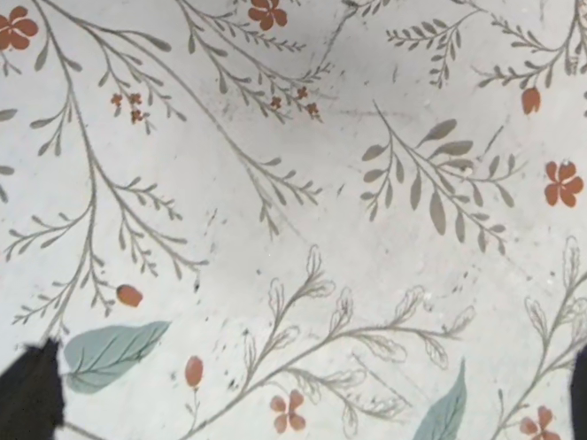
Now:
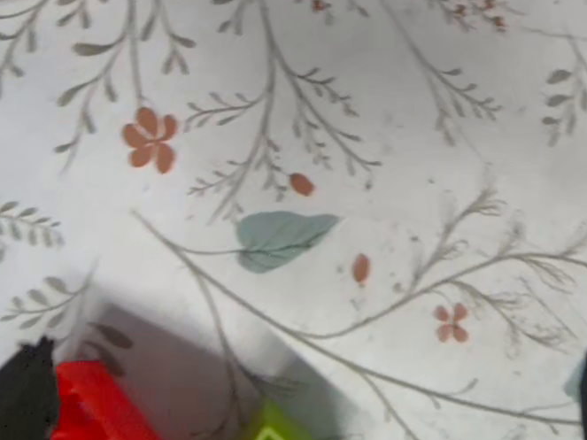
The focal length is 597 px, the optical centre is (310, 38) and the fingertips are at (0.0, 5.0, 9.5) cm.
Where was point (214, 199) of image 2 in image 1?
[40, 324]
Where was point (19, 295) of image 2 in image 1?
out of view
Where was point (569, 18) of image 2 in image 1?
[379, 96]
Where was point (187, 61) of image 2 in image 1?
[6, 189]
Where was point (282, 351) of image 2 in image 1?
out of view
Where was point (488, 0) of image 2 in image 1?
[301, 89]
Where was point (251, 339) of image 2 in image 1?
out of view
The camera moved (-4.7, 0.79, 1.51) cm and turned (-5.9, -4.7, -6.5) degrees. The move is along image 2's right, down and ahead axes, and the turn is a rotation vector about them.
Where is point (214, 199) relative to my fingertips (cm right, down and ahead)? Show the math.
Match in image 1: (40, 324)
Lens distortion: small
Without the rotation = (40, 324) rotated by (5.9, 4.7, 6.5) degrees = (81, 217)
Disparity in x = 81 - 214 = -133 px
Pixels from centre = 81 - 310 = -229 px
Depth = (focal length · move right - pixels from centre · move ahead) / disparity = (597 · (-4.7) - (-229) · 1.51) / (-133) = (-2805.9 - (-345.79)) / (-133) = -2460.11 / (-133) = 18.5 cm
Right of the camera ≈ -3.0 cm
Down from the camera ≈ 4.7 cm
From the fingertips = (right, down, depth) - fingertips = (-3.0, 4.7, 18.5) - (0.0, 5.0, 9.5) = (-3.0, -0.3, 9.0) cm
Is that point where the fingertips would close? no
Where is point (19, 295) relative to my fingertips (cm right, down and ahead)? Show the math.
Match in image 1: out of view, so can't triangulate
Estimated depth ≈ 17.8 cm
Right of the camera ≈ -8.7 cm
Down from the camera ≈ 7.2 cm
From the fingertips = (right, down, depth) - fingertips = (-8.7, 7.2, 17.8) - (0.0, 5.0, 9.5) = (-8.7, 2.2, 8.3) cm
Is that point where the fingertips would close? no
